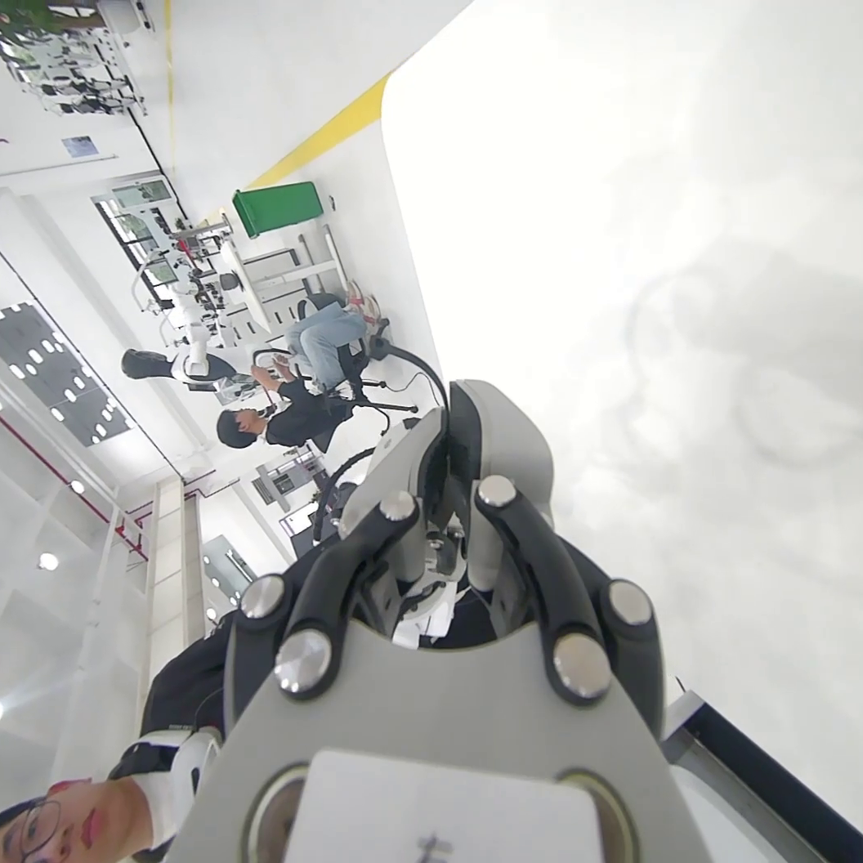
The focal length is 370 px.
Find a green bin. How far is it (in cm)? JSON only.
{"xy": [270, 207], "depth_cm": 214.9}
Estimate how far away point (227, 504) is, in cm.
559.5
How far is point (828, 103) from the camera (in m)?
0.138
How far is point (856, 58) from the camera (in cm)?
12.7
